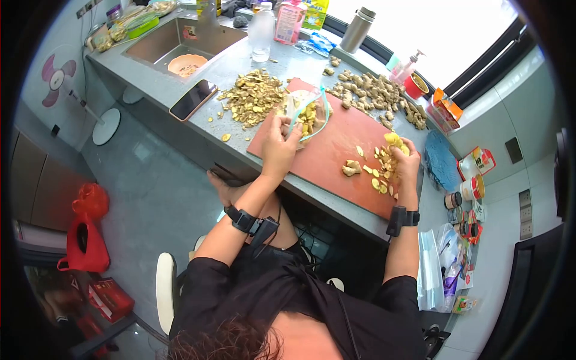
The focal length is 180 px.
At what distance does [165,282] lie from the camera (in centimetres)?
42.1

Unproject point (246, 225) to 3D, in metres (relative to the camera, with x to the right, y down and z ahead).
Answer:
(-0.079, 0.092, 0.328)

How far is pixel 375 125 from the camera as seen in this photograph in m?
0.54

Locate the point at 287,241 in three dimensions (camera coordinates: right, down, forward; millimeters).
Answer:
(-5, 204, 543)

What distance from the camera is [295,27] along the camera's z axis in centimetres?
52.3

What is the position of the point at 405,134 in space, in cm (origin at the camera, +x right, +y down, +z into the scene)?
(45.4, -16.2, 59.9)

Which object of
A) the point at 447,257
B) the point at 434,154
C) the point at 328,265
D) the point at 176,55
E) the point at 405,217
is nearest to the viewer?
the point at 405,217

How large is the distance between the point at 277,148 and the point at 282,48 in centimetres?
51.2

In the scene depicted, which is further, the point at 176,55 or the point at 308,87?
the point at 176,55

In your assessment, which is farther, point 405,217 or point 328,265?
point 328,265

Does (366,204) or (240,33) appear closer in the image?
(366,204)

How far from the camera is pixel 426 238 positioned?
451mm

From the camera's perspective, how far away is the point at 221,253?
306 millimetres

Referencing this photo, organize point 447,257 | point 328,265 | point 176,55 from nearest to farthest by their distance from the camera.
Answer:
point 447,257, point 176,55, point 328,265

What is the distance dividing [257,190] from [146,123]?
4.298ft

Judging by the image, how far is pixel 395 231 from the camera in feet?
1.11

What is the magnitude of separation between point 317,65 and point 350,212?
0.88 meters

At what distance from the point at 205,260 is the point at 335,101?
54.8 centimetres

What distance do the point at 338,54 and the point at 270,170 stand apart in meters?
0.63

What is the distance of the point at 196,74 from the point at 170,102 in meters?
0.13

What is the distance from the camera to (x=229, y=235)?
31.7cm

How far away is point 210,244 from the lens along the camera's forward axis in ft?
1.00

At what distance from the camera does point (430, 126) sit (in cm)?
64.5
